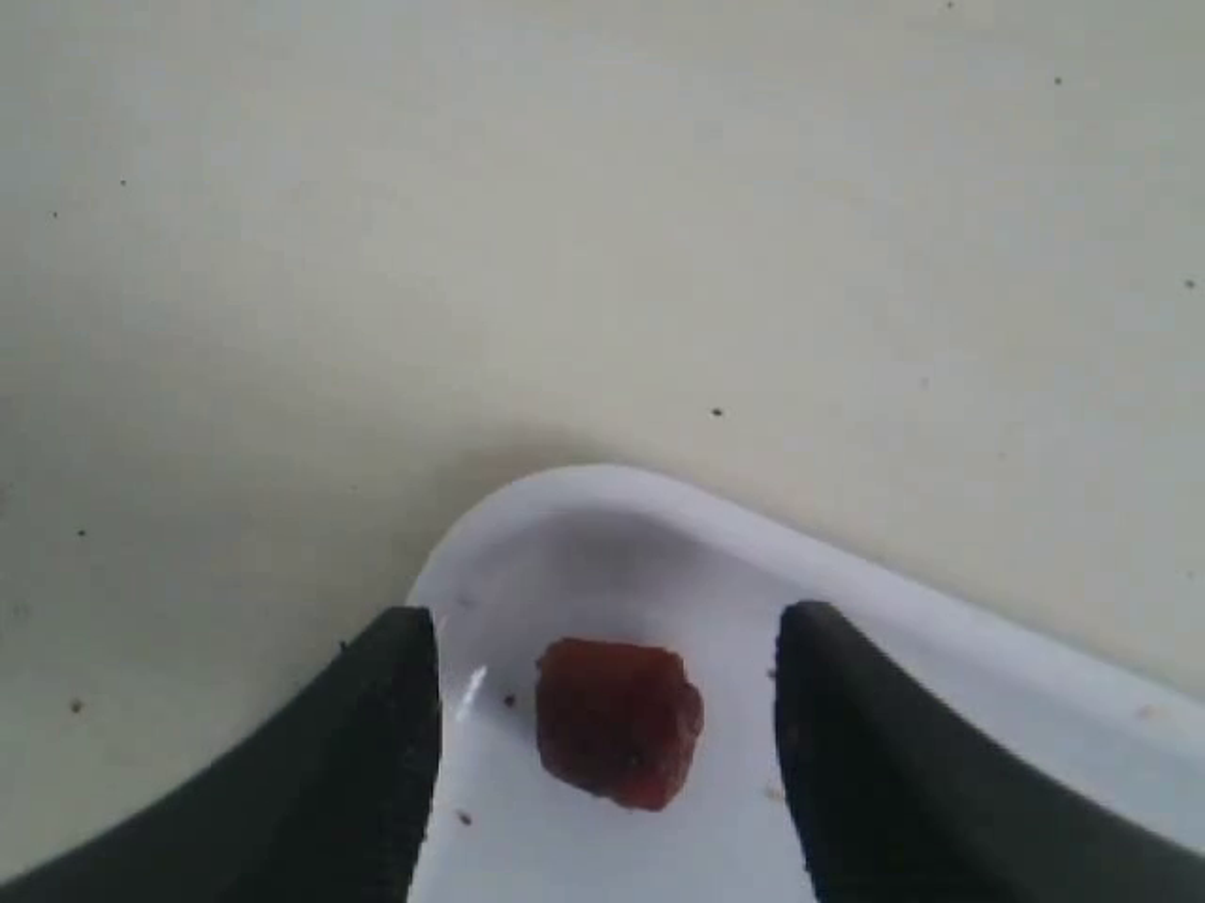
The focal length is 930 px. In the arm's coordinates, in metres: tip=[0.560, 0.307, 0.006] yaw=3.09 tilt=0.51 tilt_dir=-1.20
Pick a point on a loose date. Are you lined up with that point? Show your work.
Loose date: pixel (618, 723)
Where the gripper would land: (625, 663)
Error right in the image ≈ -0.001 m
Error up in the image ≈ -0.008 m
Image right, in the arm's axes = (cos(yaw), sin(yaw)) = (cos(3.09), sin(3.09)) = (-0.999, 0.052)
Image up, in the arm's axes = (-sin(yaw), cos(yaw)) = (-0.052, -0.999)
Move = error right × image right + error up × image up = -0.001 × (-0.999, 0.052) + (-0.008) × (-0.052, -0.999) = (0.001, 0.008) m
New position = tip + move = (0.560, 0.307) + (0.001, 0.008) = (0.561, 0.315) m
Distance to move = √(0.001² + 0.008²) = 0.008 m
Lined up (within 0.02 m)? 0.008 < 0.02, so yes
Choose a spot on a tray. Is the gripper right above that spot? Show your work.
Tray: pixel (567, 506)
Where the gripper would land: (625, 663)
Error right in the image ≈ -0.012 m
Error up in the image ≈ 0.022 m
Image right, in the arm's axes = (cos(yaw), sin(yaw)) = (cos(3.09), sin(3.09)) = (-0.999, 0.052)
Image up, in the arm's axes = (-sin(yaw), cos(yaw)) = (-0.052, -0.999)
Move = error right × image right + error up × image up = -0.012 × (-0.999, 0.052) + 0.022 × (-0.052, -0.999) = (0.011, -0.023) m
New position = tip + move = (0.560, 0.307) + (0.011, -0.023) = (0.571, 0.284) m
Distance to move = √(0.011² + (-0.023)²) = 0.025 m
Lined up (within 0.02 m)? 0.025 ≥ 0.02, so no
